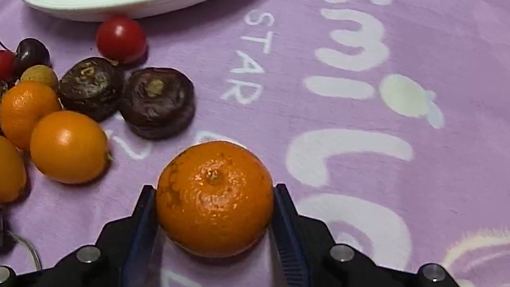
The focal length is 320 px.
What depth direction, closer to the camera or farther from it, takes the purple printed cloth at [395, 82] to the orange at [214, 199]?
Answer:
closer
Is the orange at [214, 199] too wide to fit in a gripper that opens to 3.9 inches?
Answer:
No.
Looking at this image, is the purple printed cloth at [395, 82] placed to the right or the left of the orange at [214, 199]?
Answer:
right
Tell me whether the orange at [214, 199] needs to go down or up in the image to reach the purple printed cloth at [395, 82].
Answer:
up
